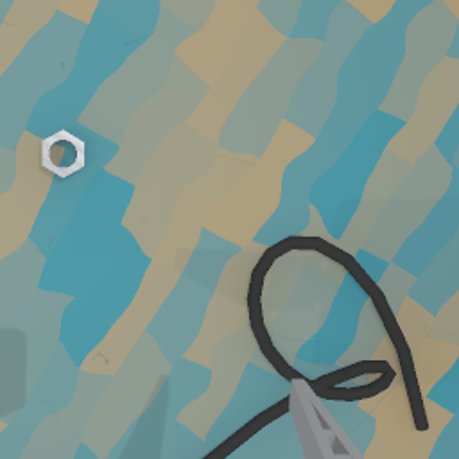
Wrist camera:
Depth aside, aligning with the nut needs a move of 3.0 cm left and 3.9 cm up.
In this image, the spot at (436, 303) sits on the gripper's right.
The Euclidean distance from the gripper fingertips to the spot at (456, 280) is 19.9 cm.
The forward distance from the fingertips along the approach axis to the nut is 12.3 cm.
